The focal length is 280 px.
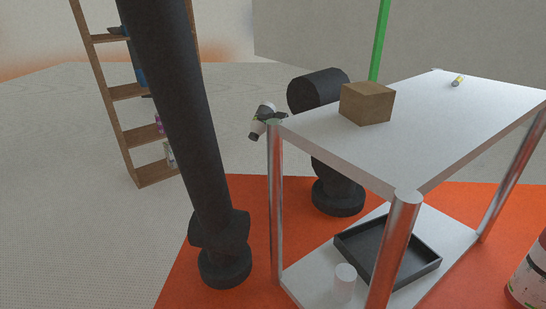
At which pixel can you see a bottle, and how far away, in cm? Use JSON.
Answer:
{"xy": [258, 123], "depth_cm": 78.1}

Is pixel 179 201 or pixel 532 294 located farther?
pixel 179 201

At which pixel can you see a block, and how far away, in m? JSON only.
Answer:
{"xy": [366, 102], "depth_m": 0.306}

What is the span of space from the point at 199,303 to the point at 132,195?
146.1 centimetres

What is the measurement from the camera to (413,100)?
15.38 inches

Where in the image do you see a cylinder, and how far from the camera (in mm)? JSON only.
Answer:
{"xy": [344, 282], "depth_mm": 419}

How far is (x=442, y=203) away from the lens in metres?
0.668

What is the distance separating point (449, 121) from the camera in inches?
12.93

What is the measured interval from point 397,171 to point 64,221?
6.057ft

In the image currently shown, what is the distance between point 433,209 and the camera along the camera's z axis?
62.8cm

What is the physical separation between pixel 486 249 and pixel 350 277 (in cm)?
33.2

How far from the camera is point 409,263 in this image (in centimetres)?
50.3

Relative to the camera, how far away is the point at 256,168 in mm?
1955

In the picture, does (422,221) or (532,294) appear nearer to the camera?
(532,294)

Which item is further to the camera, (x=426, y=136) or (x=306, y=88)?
(x=306, y=88)

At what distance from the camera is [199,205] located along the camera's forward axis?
39.4 centimetres

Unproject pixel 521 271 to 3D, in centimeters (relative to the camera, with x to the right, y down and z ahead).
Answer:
(39.3, 18.5, 43.8)

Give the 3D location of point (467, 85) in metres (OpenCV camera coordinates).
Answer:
(0.311, -0.110, 0.444)

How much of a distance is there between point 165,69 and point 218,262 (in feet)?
1.119

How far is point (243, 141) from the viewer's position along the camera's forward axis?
2.304 m
